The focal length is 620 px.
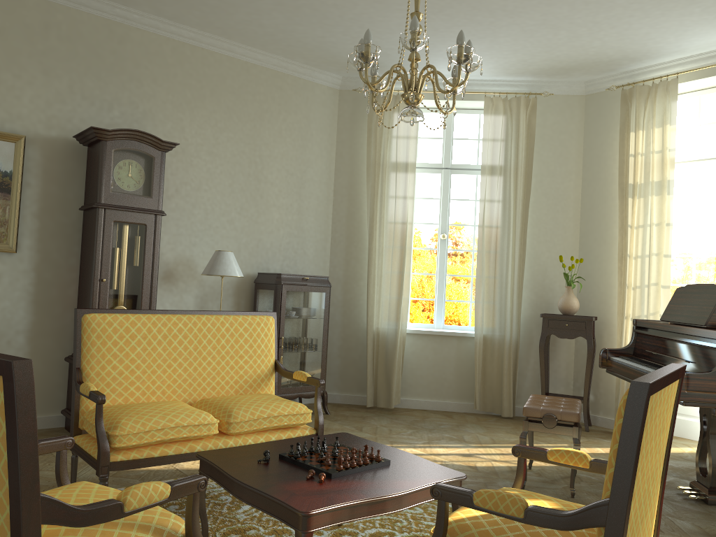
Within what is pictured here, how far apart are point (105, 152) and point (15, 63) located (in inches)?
40.1

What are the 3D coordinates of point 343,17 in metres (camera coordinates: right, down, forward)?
(-0.12, -2.16, 5.33)

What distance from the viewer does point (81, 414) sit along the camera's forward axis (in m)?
3.41

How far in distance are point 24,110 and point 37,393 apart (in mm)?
2284

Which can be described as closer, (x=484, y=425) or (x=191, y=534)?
(x=191, y=534)

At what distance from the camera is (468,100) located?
268 inches

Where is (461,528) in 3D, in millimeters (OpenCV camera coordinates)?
(327, 820, 1953)

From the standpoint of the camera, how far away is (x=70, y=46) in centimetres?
518

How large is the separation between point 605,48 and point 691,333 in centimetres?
303

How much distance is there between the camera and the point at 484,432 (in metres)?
5.79

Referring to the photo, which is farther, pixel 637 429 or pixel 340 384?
pixel 340 384

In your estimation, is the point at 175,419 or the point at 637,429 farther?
the point at 175,419

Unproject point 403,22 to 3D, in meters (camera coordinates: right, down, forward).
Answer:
(0.39, -2.13, 5.36)

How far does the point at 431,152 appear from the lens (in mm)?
7155

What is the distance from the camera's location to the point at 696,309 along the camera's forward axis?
406 centimetres

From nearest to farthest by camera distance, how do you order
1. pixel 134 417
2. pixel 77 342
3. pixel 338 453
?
pixel 338 453
pixel 134 417
pixel 77 342

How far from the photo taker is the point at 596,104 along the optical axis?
6589mm

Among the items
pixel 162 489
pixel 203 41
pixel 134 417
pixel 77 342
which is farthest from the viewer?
pixel 203 41

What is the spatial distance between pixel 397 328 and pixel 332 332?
786 millimetres

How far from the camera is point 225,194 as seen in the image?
6.09 metres

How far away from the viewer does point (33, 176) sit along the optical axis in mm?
5005

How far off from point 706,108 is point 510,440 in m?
3.73

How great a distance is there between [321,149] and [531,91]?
2.36m
